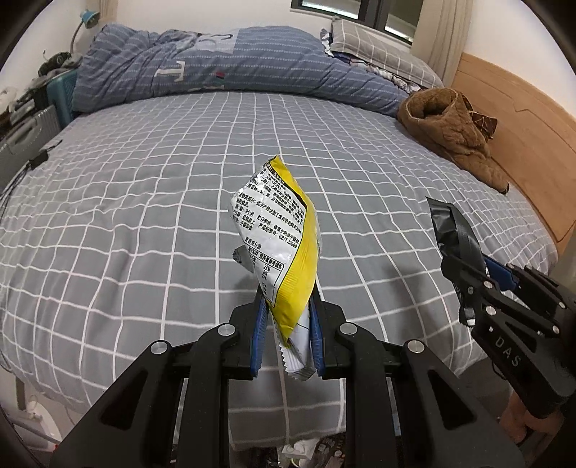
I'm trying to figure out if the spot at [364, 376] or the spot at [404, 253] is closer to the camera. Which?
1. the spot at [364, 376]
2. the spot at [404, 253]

1

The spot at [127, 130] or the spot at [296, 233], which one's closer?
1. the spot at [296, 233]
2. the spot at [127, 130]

1

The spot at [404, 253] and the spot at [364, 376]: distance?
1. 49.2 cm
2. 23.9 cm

2

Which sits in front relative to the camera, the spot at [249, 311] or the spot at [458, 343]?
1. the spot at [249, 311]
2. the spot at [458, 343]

1

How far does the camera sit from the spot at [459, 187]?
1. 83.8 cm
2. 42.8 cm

2

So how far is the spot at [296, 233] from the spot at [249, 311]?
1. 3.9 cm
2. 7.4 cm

1

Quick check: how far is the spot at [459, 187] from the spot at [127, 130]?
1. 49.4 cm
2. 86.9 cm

2

